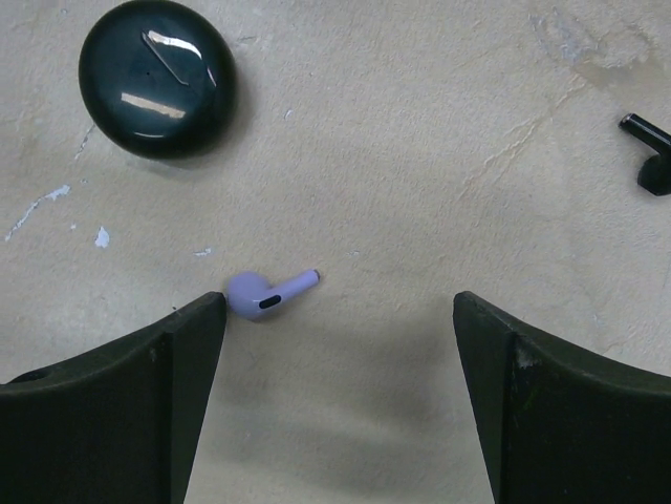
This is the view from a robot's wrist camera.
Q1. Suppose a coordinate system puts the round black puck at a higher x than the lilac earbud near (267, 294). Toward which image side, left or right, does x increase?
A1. left

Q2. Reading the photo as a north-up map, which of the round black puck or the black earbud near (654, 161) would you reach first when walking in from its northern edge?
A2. the round black puck

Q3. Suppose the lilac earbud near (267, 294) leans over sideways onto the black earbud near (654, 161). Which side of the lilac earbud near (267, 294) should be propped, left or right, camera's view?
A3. right

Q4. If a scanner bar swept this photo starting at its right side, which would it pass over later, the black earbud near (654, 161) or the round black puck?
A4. the round black puck

